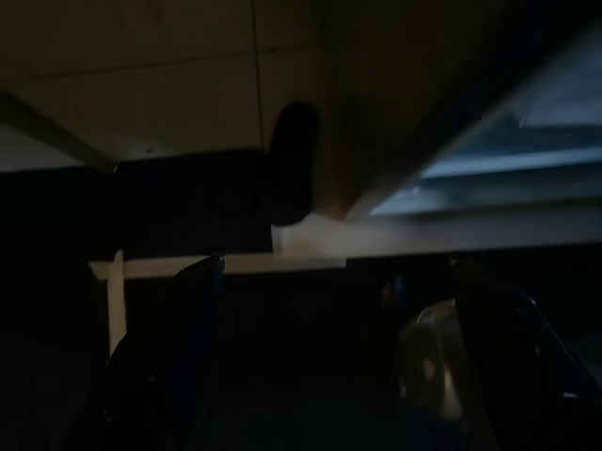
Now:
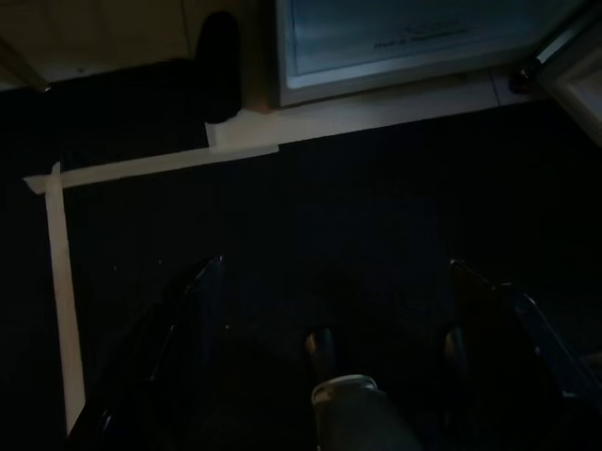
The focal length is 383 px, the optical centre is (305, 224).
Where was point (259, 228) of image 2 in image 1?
[315, 345]
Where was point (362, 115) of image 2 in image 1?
[441, 234]
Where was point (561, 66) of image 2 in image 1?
out of view
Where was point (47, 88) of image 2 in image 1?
[115, 168]
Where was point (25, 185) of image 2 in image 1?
[89, 270]
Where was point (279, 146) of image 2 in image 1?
[347, 260]
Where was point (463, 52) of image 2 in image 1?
[573, 192]
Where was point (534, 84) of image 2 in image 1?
out of view
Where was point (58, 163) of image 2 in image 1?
[121, 252]
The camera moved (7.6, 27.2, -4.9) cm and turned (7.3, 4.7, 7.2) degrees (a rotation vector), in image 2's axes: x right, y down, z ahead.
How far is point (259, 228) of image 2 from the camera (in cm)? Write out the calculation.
Same point in image 1: (315, 345)
Lens distortion: small
Without the rotation = (315, 345) rotated by (-7.3, -4.7, -7.2) degrees = (302, 401)
Disparity in y = 401 - 228 = 173 px
Pixels from centre = 401 - 224 = 177 px
Depth = (focal length * move down - pixels from centre * move ahead) / disparity = (383 * 27.2 - 177 * (-4.9)) / 173 = (10417.6 - (-867.3)) / 173 = 11284.9 / 173 = 65.2 cm
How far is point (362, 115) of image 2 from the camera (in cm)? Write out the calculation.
Same point in image 1: (441, 234)
Lens distortion: small
Without the rotation = (441, 234) rotated by (-7.3, -4.7, -7.2) degrees = (411, 267)
Disparity in y = 267 - 115 = 152 px
Pixels from centre = 267 - 224 = 43 px
Depth = (focal length * move down - pixels from centre * move ahead) / disparity = (383 * 27.2 - 43 * (-4.9)) / 152 = (10417.6 - (-210.7)) / 152 = 10628.3 / 152 = 69.9 cm
